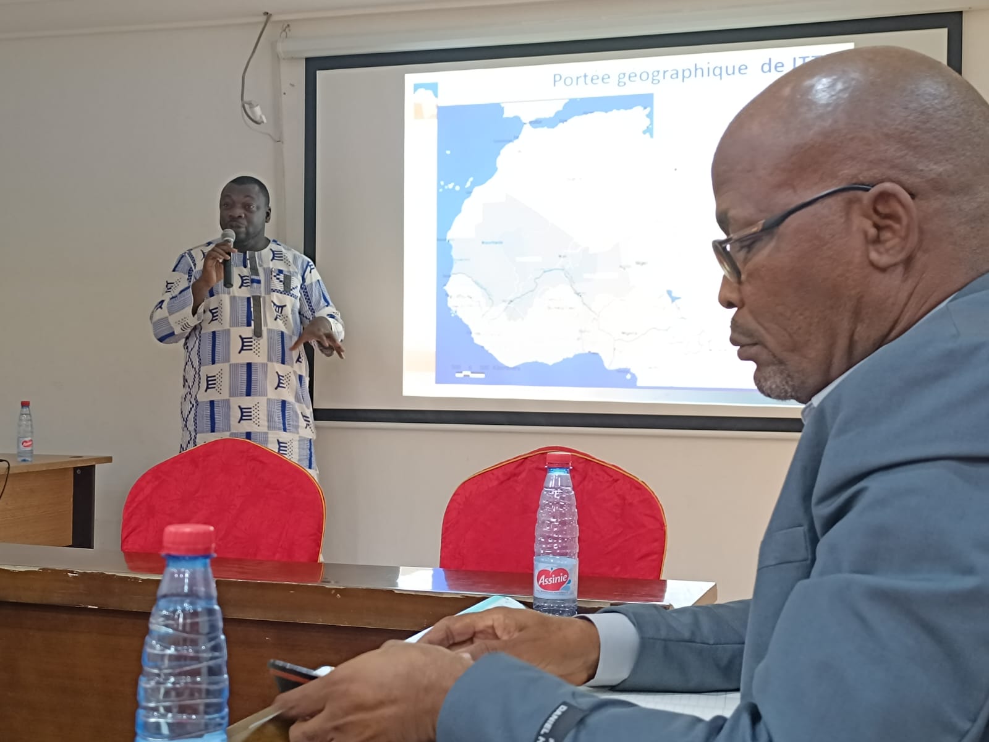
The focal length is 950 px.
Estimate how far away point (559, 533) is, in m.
1.641
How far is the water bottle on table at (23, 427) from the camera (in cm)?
406.6
